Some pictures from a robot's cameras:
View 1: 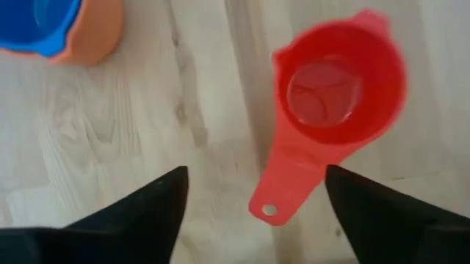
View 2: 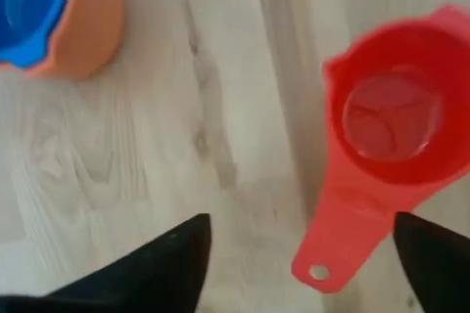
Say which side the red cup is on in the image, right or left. Right.
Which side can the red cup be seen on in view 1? Right.
